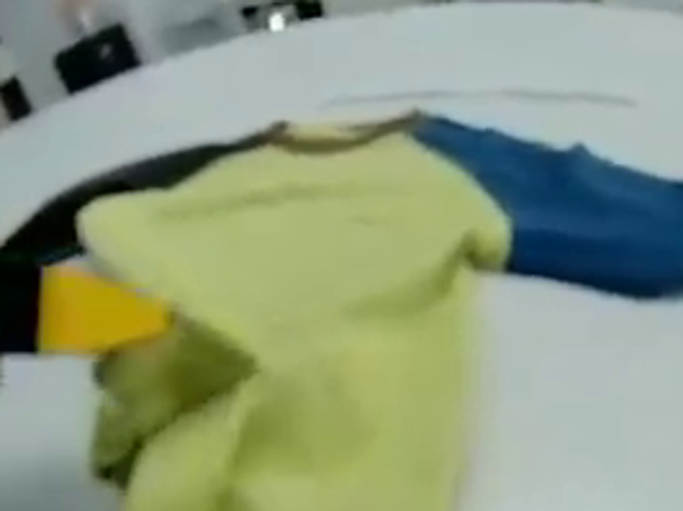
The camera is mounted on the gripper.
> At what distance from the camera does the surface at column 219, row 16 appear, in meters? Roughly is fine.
2.95m
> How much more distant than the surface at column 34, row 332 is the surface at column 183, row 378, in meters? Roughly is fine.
0.04m
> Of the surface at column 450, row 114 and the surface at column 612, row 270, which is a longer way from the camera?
The surface at column 450, row 114
